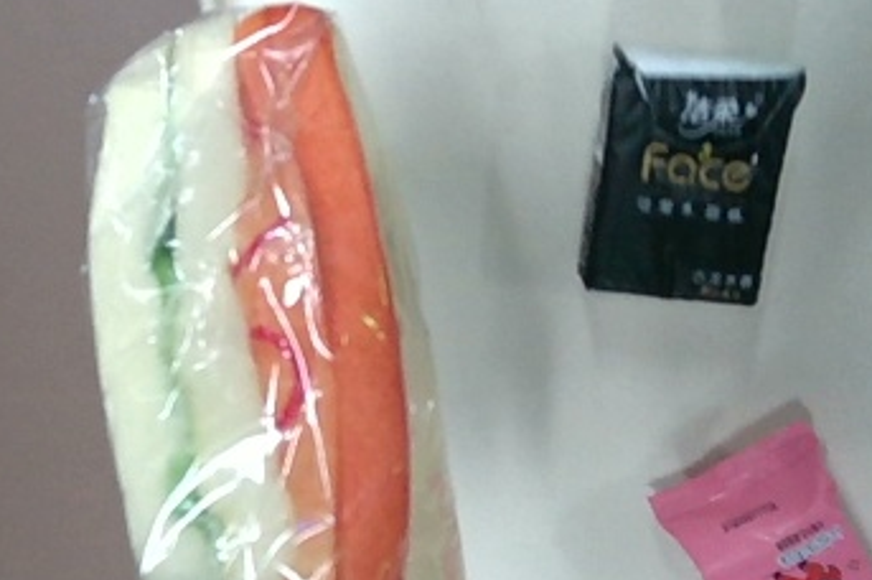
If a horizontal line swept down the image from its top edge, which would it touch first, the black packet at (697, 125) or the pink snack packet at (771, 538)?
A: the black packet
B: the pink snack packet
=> A
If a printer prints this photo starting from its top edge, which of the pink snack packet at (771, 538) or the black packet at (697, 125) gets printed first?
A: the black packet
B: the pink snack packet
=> A
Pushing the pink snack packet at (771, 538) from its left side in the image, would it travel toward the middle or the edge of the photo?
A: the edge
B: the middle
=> A
